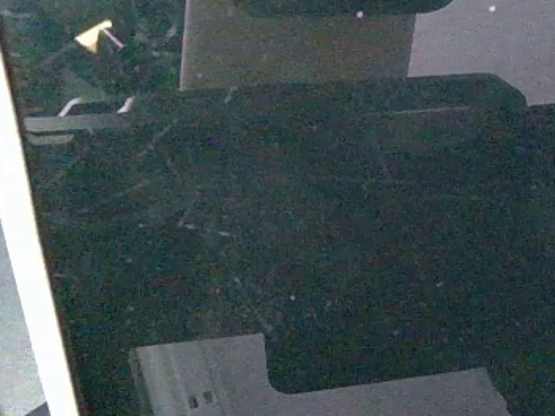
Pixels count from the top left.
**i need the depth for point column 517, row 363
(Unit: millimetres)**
It's about 77 millimetres away.

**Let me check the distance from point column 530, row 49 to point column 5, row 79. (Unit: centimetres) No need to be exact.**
My estimate is 5 centimetres.

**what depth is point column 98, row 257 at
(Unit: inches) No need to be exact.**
Approximately 3 inches.

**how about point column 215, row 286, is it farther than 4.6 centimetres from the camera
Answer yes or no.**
Yes

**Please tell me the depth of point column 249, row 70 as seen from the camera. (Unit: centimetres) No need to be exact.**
It's roughly 6 centimetres from the lens.

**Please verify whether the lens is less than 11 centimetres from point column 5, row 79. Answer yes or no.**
Yes

